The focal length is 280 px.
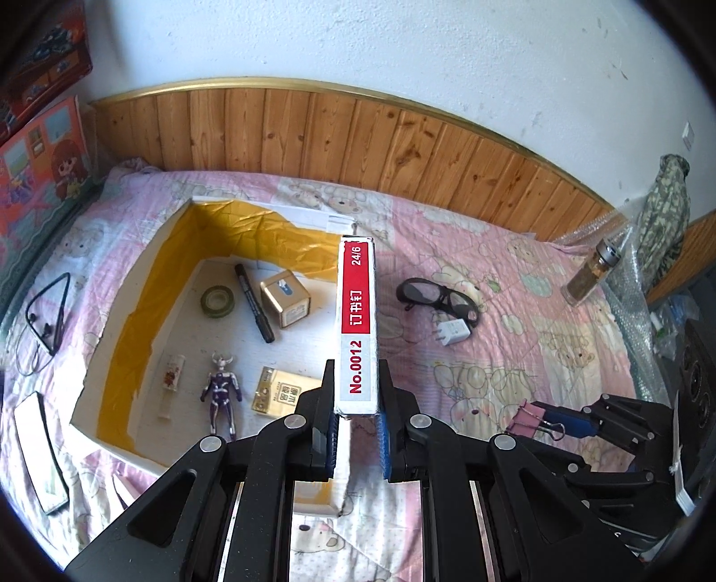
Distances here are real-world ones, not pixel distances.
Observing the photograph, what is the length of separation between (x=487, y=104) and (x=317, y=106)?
1.154 ft

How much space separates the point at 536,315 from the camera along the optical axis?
0.468m

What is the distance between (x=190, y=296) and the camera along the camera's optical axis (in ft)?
1.106

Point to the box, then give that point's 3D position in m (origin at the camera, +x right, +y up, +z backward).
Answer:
[134, 314], at (-0.228, -0.018, -0.220)

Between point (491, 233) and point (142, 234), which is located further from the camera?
point (491, 233)

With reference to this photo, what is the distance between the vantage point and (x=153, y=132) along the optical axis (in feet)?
1.426

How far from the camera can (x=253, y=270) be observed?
1.280 ft

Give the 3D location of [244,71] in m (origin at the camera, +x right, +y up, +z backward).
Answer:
(-0.216, 0.441, -0.377)

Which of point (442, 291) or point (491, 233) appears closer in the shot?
point (442, 291)

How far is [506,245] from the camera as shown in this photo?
60.2 centimetres

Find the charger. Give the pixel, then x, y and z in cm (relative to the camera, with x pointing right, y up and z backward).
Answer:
[453,332], at (14.0, -5.1, -37.3)

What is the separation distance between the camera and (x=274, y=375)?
0.280 m

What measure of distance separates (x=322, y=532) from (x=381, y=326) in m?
0.274

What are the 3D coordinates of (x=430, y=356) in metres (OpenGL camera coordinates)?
(0.105, -0.082, -0.365)

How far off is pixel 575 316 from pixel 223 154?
35.56 inches

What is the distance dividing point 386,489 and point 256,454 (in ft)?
0.829

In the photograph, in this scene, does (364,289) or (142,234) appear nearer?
(364,289)

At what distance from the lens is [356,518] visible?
21.8 cm

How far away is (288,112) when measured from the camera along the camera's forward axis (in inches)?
17.84
